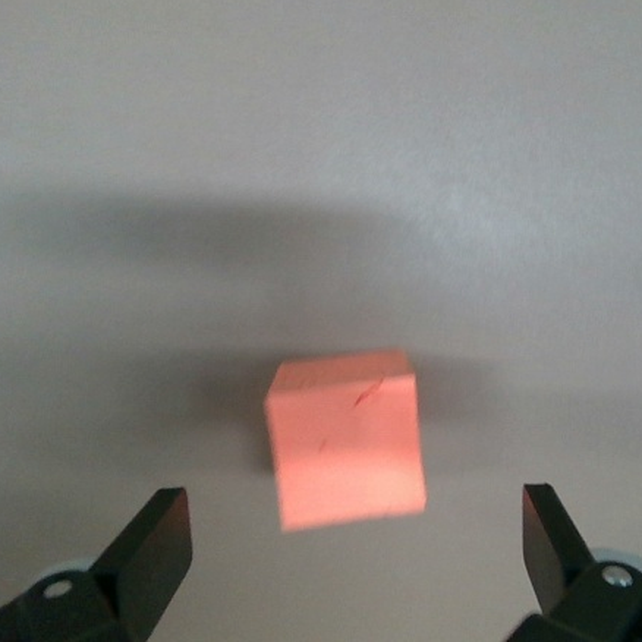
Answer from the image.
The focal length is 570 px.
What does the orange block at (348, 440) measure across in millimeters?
62
